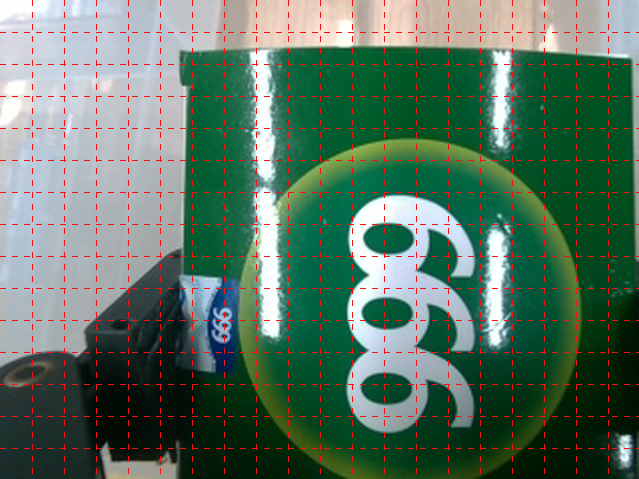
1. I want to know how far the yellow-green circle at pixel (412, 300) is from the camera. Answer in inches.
2.8 inches.
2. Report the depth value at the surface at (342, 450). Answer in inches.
2.8 inches.
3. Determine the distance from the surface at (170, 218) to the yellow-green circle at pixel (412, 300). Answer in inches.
8.3 inches.
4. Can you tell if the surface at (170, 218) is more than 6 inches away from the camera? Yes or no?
Yes.
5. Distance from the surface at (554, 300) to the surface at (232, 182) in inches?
2.3 inches.
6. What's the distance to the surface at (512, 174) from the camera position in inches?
2.7 inches.
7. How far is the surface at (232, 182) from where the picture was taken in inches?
2.9 inches.
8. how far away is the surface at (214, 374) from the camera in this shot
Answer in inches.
3.0 inches.
